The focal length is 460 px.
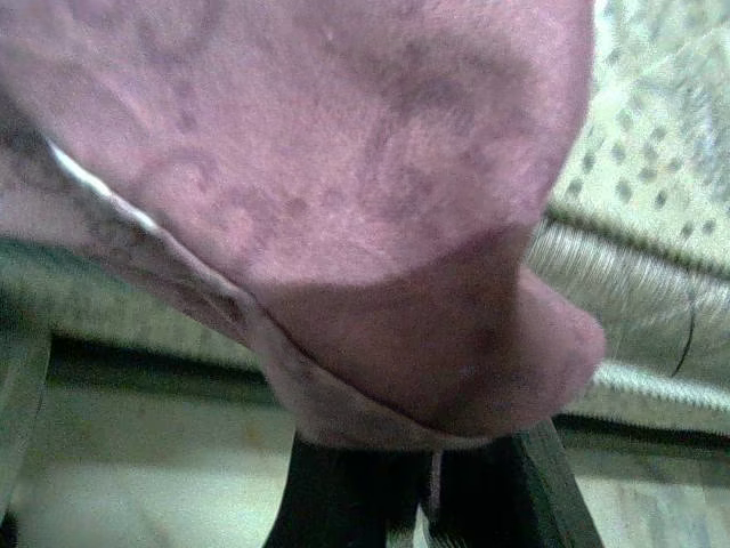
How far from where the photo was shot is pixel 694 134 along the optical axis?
0.194 metres

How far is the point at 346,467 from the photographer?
63 millimetres

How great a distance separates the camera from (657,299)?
0.194m

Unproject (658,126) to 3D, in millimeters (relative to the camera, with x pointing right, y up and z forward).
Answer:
(117, 57, 185)

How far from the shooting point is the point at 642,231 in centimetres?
17.4

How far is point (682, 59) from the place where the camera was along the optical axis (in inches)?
8.21

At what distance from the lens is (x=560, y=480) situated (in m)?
0.063

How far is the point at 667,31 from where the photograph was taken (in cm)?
21.0

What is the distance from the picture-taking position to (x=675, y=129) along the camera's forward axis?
18.9 centimetres

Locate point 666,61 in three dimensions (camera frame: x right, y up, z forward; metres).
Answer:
(0.131, 0.091, 0.202)

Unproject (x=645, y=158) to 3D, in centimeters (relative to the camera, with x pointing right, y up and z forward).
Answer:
(10.7, 4.3, 17.7)

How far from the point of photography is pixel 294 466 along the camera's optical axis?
0.063 m
